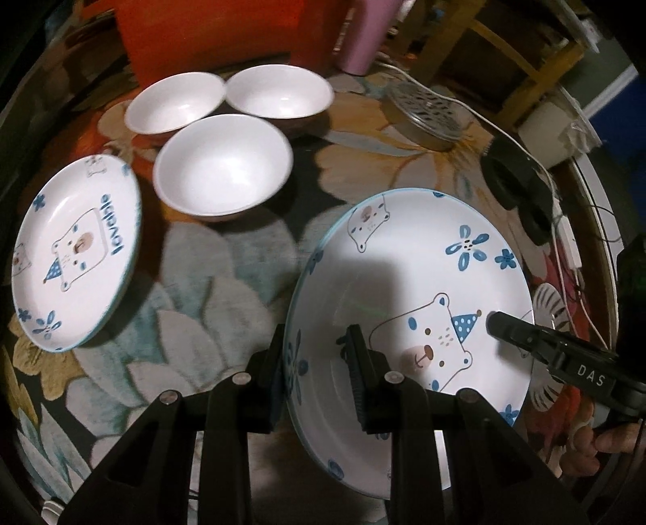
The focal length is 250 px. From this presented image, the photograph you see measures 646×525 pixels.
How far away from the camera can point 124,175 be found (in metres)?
0.157

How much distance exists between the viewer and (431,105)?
292 millimetres

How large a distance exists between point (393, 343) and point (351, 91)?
1.179 ft

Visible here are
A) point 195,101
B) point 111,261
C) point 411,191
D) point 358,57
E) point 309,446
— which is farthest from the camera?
point 358,57

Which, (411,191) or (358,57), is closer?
(411,191)

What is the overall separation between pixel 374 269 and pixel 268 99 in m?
0.236

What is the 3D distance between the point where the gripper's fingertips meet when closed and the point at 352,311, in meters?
0.021

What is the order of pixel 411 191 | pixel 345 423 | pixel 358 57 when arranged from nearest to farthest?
1. pixel 345 423
2. pixel 411 191
3. pixel 358 57

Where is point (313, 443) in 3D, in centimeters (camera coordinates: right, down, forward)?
(-0.3, 7.3, 8.6)

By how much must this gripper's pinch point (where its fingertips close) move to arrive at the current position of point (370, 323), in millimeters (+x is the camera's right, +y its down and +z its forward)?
(27, -4, 7)

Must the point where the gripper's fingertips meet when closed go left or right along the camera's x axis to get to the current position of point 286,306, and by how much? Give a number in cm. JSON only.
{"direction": "left", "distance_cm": 2.9}

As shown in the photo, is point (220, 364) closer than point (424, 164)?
Yes

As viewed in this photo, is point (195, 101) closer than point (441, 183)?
Yes

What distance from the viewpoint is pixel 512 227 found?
0.320 meters

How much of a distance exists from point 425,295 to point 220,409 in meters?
0.135

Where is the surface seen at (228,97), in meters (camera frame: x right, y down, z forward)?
(-0.091, -0.168, 0.189)

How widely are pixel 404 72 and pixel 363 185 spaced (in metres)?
0.371

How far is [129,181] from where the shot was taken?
0.157 meters

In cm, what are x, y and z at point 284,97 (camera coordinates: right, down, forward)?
(-4.5, -20.2, 23.9)

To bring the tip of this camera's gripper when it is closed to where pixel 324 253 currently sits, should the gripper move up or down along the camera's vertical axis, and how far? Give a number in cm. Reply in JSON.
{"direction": "up", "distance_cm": 4.2}

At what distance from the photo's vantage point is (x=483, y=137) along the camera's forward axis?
1.271 feet

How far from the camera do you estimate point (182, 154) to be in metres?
0.173

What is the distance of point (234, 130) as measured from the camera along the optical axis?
0.614 ft

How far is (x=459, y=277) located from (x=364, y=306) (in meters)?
0.078

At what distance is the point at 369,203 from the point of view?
0.406 feet

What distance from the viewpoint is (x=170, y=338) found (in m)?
0.166

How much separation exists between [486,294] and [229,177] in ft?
0.768
